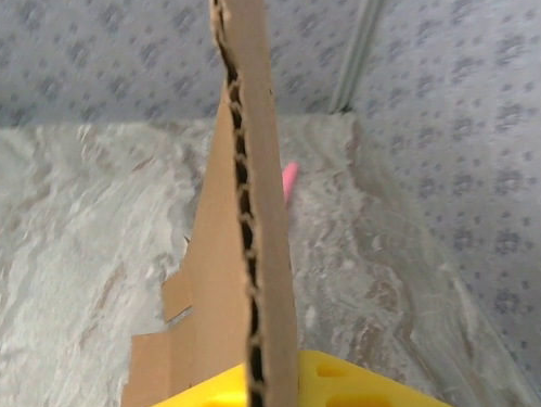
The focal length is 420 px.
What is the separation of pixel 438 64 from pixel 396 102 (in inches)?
5.02

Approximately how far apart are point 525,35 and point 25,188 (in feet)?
2.38

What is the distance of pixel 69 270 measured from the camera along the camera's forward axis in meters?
0.56

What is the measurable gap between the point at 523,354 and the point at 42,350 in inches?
24.39

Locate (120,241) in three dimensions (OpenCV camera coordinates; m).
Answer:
(-0.210, 0.054, 0.605)

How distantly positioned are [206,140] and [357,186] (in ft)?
0.94

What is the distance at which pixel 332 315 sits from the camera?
57.2 centimetres

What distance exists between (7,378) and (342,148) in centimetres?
63.3

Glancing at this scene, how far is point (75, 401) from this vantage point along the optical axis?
458 millimetres

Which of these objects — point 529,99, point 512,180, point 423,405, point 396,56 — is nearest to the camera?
point 423,405

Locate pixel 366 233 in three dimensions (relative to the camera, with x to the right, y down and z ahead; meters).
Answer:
(0.158, 0.050, 0.683)

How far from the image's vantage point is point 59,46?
28.04 inches

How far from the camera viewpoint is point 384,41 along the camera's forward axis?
809 mm

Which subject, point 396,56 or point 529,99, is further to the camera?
point 396,56

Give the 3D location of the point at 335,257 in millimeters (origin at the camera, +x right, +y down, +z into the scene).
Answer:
(99, 83, 640)

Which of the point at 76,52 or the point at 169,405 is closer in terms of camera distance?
the point at 169,405

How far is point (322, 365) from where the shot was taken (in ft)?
0.27

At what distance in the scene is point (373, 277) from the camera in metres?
0.63

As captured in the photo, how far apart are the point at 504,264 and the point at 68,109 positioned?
0.79m

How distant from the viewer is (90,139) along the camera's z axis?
737 mm

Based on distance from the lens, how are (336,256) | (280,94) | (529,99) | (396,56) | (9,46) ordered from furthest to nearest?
(280,94) → (396,56) → (9,46) → (336,256) → (529,99)

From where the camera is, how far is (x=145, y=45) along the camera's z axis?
751mm
